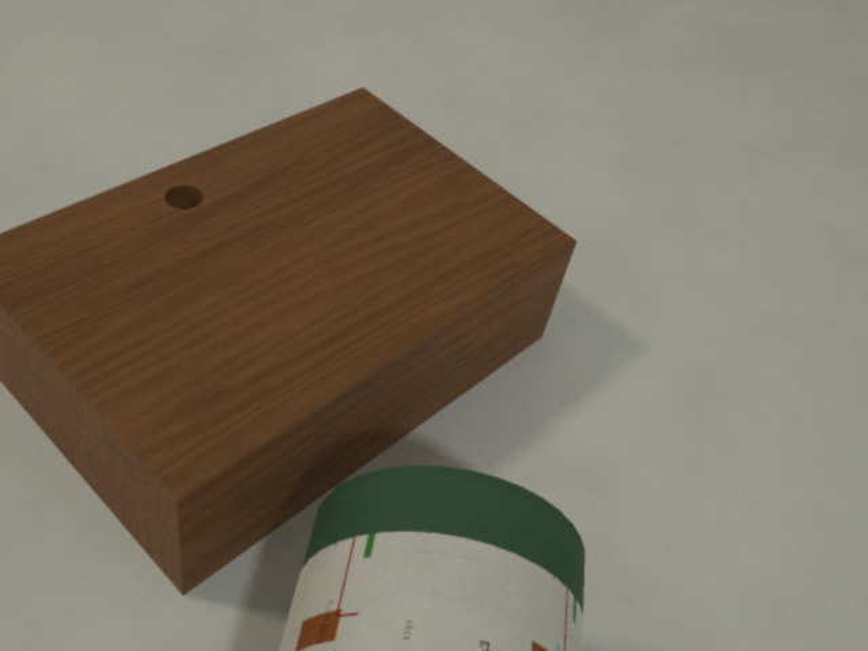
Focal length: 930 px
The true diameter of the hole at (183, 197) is 1.0 centimeters.
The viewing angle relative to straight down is 44 degrees.
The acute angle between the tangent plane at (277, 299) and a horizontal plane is 0 degrees.
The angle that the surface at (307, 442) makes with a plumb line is 0 degrees.
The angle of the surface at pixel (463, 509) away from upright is 86 degrees.
